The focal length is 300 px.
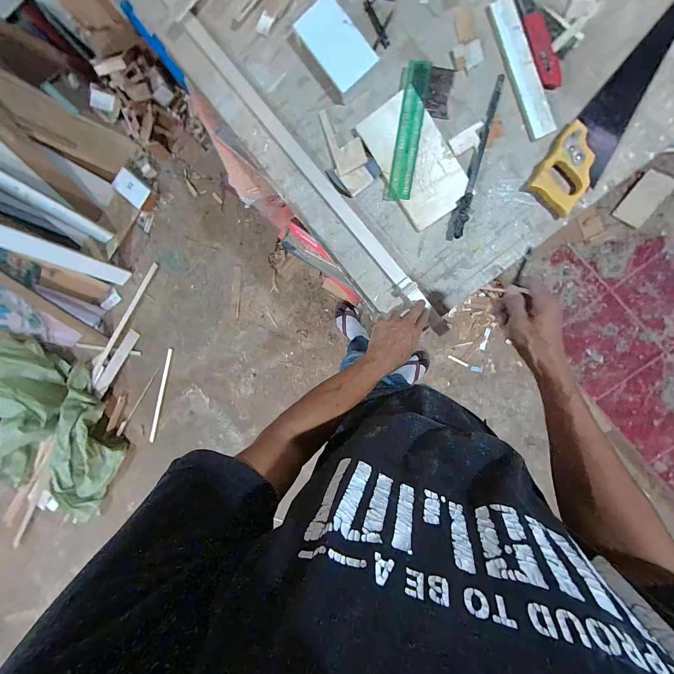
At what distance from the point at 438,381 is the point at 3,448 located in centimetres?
236.3

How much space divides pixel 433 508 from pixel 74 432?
6.460ft

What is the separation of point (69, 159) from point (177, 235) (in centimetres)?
52.0

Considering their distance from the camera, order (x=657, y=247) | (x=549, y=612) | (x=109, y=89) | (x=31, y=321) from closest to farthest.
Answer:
1. (x=549, y=612)
2. (x=657, y=247)
3. (x=109, y=89)
4. (x=31, y=321)

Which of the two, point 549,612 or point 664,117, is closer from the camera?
point 549,612

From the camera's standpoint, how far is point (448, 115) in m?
0.598

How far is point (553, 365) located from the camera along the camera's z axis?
38.5cm

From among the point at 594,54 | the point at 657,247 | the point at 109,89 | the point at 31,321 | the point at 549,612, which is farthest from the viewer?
the point at 31,321

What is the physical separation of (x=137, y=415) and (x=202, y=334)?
0.624 meters

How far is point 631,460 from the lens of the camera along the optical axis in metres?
1.138

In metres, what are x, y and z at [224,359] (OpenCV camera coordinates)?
(-0.570, 0.112, 1.504)

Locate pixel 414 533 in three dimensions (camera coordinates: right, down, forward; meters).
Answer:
(0.056, 0.141, 0.214)

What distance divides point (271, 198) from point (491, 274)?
1.918ft

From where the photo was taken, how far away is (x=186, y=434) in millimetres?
1573

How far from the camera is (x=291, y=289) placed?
1.426m

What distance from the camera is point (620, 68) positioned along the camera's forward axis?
0.554 metres

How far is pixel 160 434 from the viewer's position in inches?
63.16

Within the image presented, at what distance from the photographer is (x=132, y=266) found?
151.5 cm

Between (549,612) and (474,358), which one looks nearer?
(549,612)

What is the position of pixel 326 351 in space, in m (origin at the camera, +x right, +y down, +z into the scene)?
(-0.048, 0.068, 1.417)

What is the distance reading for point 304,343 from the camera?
4.692 feet

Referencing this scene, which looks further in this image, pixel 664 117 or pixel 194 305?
pixel 194 305

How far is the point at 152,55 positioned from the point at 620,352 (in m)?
2.194
